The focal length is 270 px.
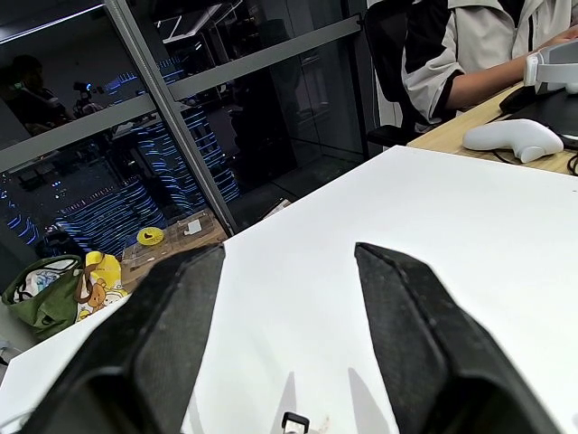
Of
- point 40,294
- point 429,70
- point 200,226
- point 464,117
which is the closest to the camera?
point 464,117

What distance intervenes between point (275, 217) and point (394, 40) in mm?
876

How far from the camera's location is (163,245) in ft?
4.32

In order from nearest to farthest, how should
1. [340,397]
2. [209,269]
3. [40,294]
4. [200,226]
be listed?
[209,269], [340,397], [40,294], [200,226]

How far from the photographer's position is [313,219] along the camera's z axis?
0.41 meters

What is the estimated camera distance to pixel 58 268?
1155 mm

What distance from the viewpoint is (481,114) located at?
1.796 ft

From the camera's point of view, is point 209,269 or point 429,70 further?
point 429,70

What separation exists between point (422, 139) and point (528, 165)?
0.661ft

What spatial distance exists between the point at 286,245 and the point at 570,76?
1.526ft

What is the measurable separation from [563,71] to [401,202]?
1.000 feet

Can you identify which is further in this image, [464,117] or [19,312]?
[19,312]

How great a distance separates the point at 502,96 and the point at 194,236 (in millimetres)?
1191

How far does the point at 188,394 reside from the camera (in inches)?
2.84

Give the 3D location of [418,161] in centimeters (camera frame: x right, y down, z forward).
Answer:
(21.3, -11.7, 45.1)

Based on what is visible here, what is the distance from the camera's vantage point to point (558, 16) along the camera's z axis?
726 millimetres

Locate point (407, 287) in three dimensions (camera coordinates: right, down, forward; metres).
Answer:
(0.028, 0.013, 0.064)

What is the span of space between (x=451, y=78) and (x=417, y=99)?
0.324 ft

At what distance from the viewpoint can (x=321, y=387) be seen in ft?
0.71

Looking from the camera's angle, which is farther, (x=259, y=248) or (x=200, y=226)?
(x=200, y=226)

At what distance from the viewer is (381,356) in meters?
0.08

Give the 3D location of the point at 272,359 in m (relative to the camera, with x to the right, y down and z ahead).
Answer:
(-0.015, 0.114, 0.248)

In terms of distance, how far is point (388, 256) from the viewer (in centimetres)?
7.8
